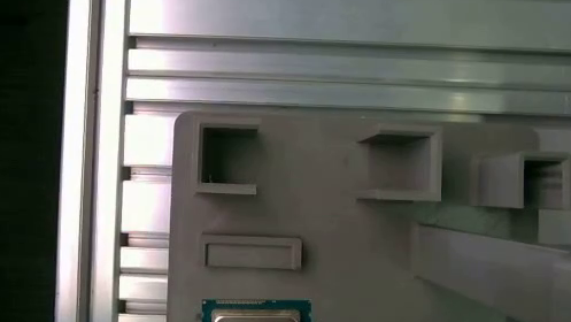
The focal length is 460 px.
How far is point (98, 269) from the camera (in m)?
0.273
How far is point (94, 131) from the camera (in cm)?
28.0
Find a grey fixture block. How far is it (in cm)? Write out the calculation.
Position in the image: (241, 252)
Edge pixels: (202, 250), (301, 254)
Size in pixels = sqrt((301 - 202)**2 + (254 - 250)**2) = 99 px
Actual size ~ 5.5 cm
Distance = focal length * actual size / size in pixels = 460 * 5.5 / 99 = 25.6 cm
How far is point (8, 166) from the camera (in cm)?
113.7
